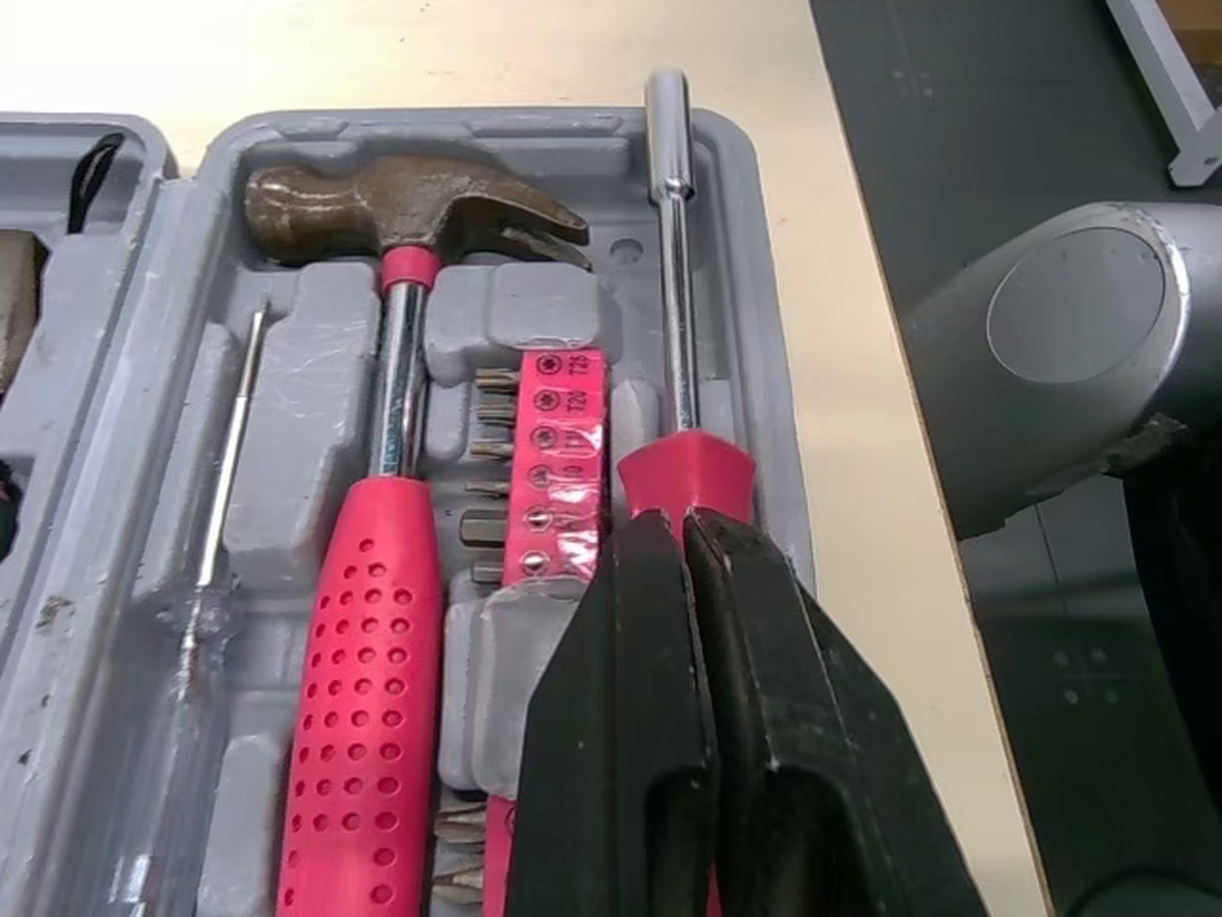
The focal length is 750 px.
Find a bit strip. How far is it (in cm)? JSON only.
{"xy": [545, 476], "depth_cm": 13.2}
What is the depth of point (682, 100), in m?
0.15
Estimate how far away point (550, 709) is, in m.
0.06
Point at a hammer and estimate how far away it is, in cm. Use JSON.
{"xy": [384, 574], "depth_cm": 12.2}
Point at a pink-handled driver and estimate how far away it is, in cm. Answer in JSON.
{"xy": [669, 247], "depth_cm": 14.0}
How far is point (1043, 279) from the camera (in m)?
0.26
